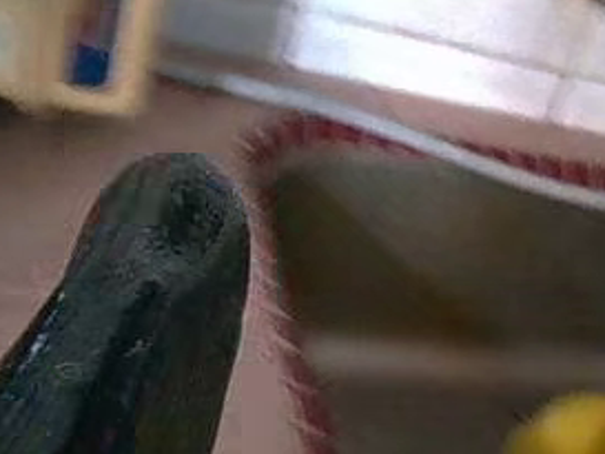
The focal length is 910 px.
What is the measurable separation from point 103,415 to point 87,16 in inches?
11.74

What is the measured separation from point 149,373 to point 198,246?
0.065 feet

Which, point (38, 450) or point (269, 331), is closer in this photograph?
point (38, 450)

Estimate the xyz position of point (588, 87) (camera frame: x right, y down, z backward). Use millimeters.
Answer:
(197, -96, -593)

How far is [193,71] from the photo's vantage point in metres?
0.466

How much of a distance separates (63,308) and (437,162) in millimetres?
431

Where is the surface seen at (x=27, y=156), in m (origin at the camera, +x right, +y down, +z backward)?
(-0.105, -0.028, -0.360)

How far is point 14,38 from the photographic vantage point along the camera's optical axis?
33.7cm

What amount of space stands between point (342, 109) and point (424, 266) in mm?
107

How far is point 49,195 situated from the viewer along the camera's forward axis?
13.36 inches

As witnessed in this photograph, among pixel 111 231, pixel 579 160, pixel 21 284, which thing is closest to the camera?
pixel 111 231

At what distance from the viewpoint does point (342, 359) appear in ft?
1.705

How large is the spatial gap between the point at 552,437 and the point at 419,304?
0.127 meters

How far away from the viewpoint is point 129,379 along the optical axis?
0.220 feet

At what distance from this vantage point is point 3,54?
339 millimetres

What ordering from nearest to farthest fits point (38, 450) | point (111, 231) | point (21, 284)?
1. point (38, 450)
2. point (111, 231)
3. point (21, 284)

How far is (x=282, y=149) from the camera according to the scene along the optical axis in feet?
1.490

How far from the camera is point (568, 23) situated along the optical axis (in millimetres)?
565

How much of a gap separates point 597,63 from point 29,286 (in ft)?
1.407

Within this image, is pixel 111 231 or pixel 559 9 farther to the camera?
pixel 559 9

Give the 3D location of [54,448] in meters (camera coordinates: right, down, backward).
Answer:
(-0.016, 0.015, -0.063)

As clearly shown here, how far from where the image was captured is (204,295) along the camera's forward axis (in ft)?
0.273
